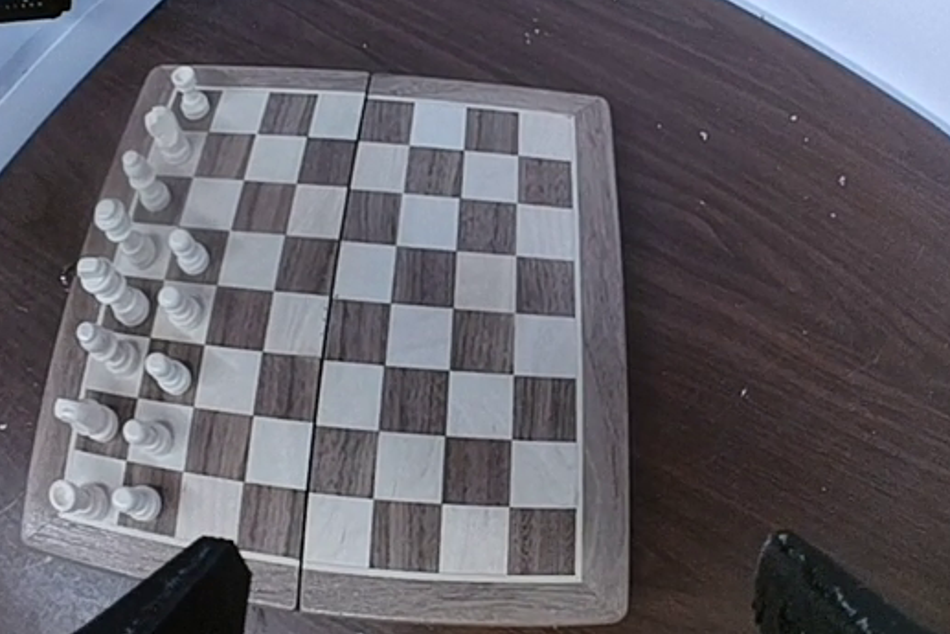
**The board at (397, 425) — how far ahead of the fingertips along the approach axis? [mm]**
Approximately 151 mm.

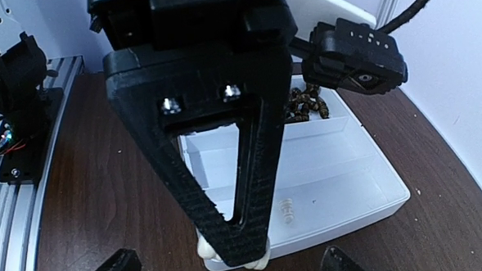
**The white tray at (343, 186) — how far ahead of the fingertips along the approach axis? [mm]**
Approximately 219 mm.

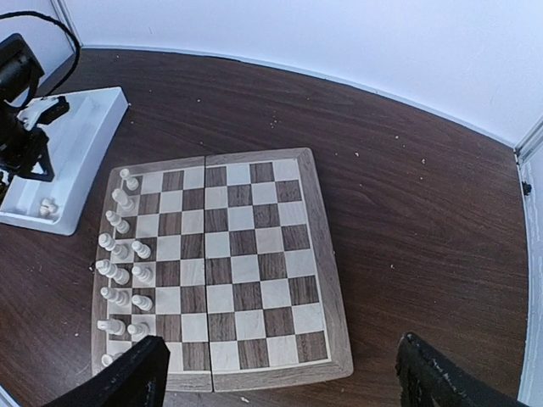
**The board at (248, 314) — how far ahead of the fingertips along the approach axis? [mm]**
Approximately 148 mm.

